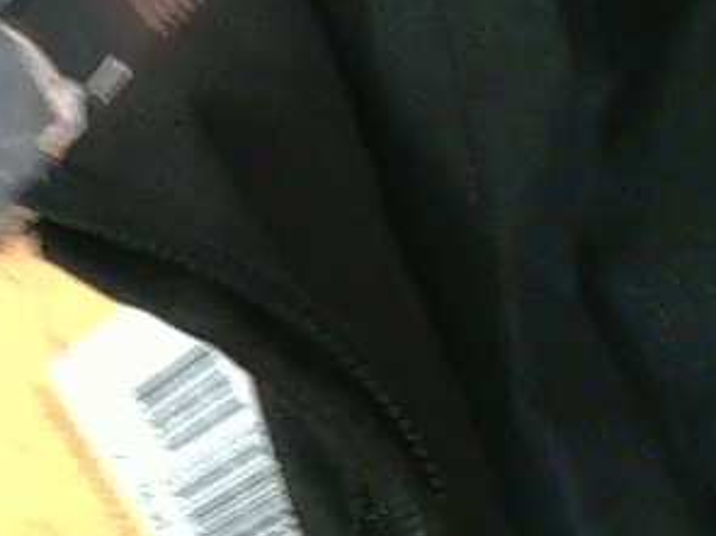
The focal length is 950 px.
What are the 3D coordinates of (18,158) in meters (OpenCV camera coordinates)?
(-0.196, -0.064, 0.527)

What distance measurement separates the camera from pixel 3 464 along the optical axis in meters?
0.165

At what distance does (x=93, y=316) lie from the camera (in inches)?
6.16

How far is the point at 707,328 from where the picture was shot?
226mm

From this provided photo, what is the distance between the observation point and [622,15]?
23.8 cm

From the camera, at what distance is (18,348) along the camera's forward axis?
0.161 meters

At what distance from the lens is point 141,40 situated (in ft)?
1.499

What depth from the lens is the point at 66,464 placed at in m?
0.162

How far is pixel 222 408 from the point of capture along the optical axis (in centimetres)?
15.3

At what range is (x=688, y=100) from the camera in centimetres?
23.4
